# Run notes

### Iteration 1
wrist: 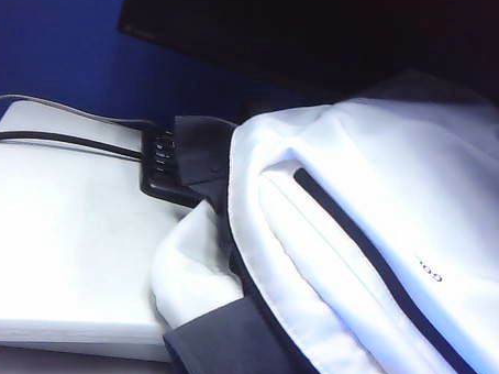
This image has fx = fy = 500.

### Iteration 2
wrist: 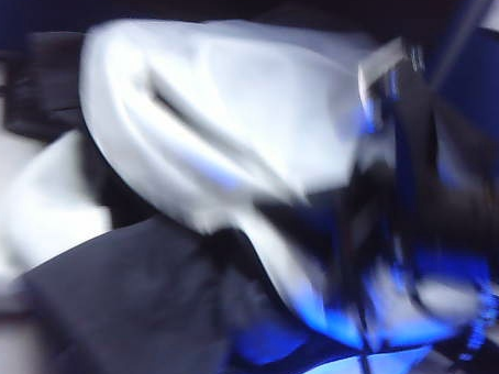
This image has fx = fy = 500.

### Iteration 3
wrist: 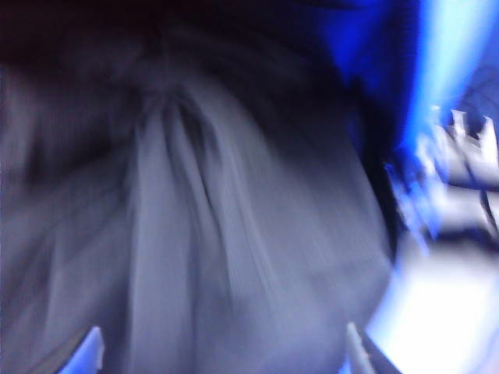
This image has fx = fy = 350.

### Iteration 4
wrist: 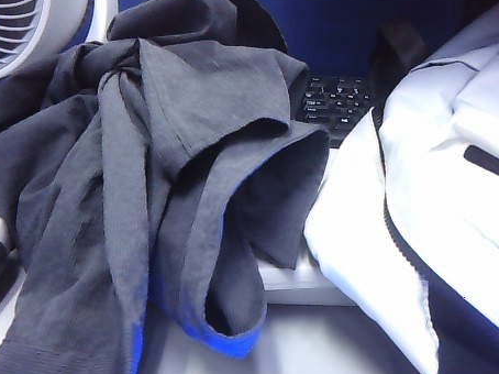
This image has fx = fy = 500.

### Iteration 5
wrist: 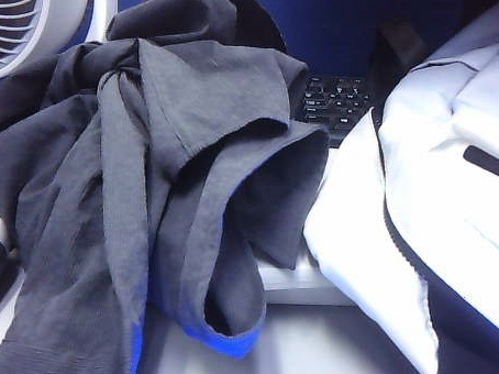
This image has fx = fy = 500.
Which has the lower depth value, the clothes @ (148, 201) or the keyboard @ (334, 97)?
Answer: the clothes
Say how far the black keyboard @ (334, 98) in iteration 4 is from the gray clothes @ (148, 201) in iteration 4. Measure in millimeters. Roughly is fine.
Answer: 340 mm
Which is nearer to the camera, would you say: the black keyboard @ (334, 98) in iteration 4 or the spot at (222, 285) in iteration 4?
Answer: the spot at (222, 285) in iteration 4
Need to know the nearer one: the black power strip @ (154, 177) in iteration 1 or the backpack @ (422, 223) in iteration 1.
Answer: the backpack
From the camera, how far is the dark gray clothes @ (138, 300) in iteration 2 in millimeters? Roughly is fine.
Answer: 263 mm
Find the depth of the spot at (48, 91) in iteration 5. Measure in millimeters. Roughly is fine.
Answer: 374 mm
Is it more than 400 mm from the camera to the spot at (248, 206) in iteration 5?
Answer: nope
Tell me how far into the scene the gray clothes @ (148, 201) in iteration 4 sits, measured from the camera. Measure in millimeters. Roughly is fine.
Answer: 262 mm
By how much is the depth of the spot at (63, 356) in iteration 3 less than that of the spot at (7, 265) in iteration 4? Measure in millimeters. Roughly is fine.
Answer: 285 mm
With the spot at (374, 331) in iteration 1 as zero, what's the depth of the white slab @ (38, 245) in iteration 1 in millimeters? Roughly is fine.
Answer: 83 mm
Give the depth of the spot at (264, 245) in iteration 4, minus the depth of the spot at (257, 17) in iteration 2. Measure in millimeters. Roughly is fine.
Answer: -243 mm
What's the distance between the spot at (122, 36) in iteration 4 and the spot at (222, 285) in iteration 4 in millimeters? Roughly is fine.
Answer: 208 mm
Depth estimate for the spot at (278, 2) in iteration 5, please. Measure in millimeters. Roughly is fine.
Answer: 649 mm
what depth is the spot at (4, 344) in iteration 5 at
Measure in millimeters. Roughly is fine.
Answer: 245 mm
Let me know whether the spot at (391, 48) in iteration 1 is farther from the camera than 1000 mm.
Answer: nope
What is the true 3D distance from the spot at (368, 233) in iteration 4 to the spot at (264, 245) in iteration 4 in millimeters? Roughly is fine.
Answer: 62 mm
